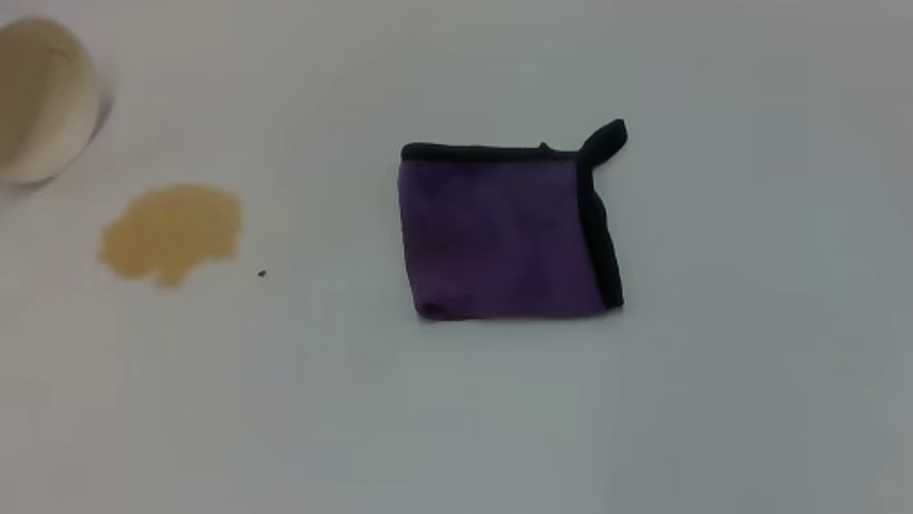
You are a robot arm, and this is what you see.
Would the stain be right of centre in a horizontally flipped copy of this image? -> yes
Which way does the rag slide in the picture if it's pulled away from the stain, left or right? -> right
